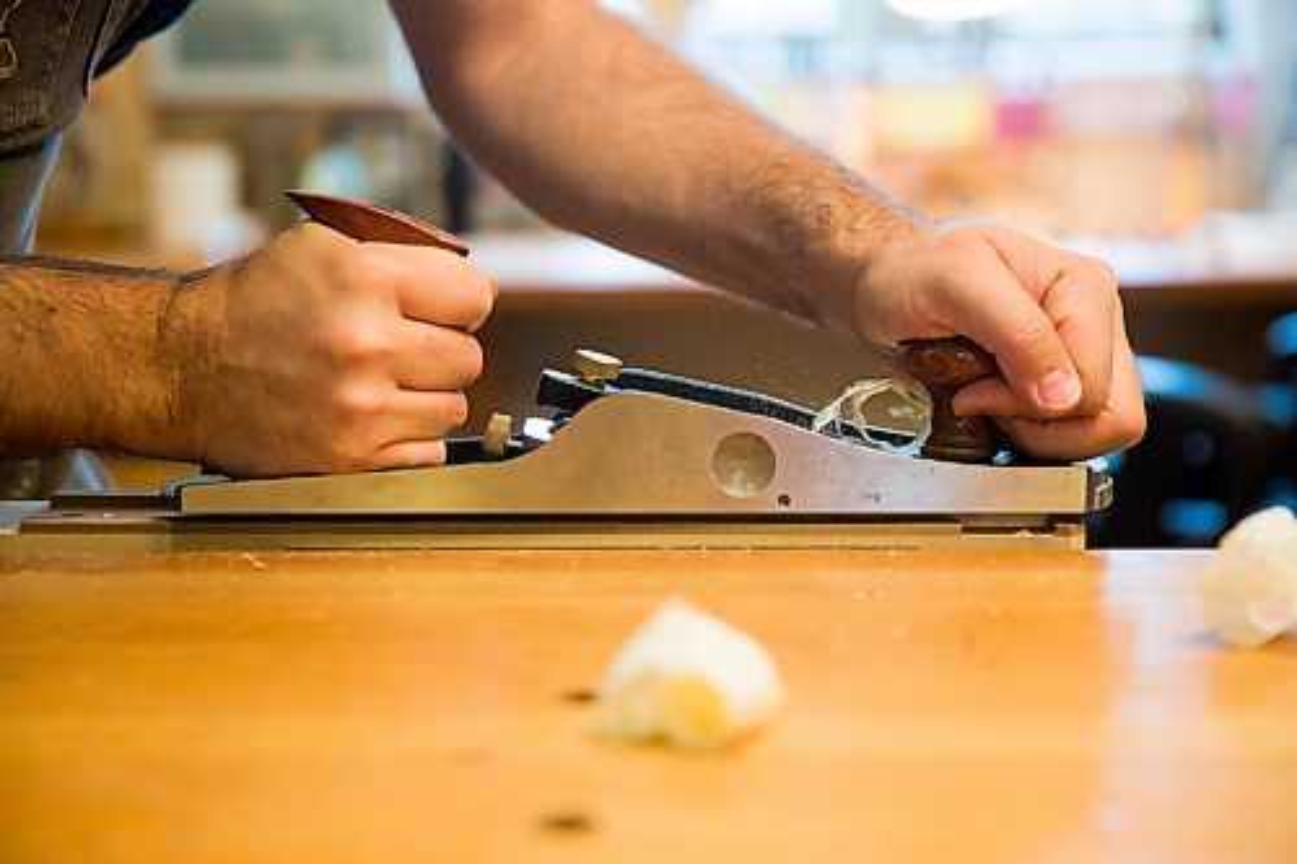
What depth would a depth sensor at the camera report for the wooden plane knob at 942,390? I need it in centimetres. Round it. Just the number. 109
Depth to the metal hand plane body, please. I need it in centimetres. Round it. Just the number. 106
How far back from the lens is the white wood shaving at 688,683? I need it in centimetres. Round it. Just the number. 80
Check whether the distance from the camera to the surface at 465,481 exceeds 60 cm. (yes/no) Yes.
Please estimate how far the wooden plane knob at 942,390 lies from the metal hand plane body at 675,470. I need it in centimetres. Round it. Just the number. 11
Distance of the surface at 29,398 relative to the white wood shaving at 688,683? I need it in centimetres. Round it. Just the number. 36
